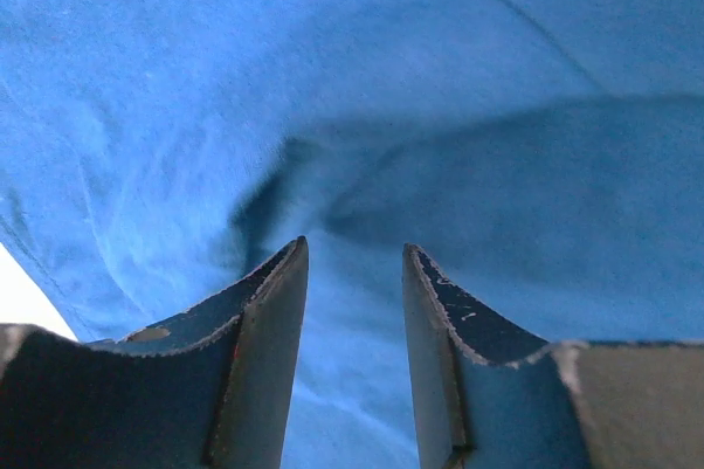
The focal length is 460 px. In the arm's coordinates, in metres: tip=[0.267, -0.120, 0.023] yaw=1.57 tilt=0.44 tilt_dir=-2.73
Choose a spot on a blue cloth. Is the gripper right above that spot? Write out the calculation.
Blue cloth: at (510, 95)
Where the gripper would land: (362, 232)
Error right in the image ≈ 0.043 m
Error up in the image ≈ 0.051 m
Image right, in the arm's axes = (cos(yaw), sin(yaw)) = (cos(1.57), sin(1.57)) = (0.001, 1.000)
Image up, in the arm's axes = (-sin(yaw), cos(yaw)) = (-1.000, 0.001)
Move = error right * image right + error up * image up = 0.043 * (0.001, 1.000) + 0.051 * (-1.000, 0.001) = (-0.051, 0.043) m
New position = tip + move = (0.267, -0.120) + (-0.051, 0.043) = (0.216, -0.077) m
Length of the move = sqrt((-0.051)^2 + 0.043^2) = 0.067 m
Lined up (within 0.02 m)? 0.067 >= 0.02, so no
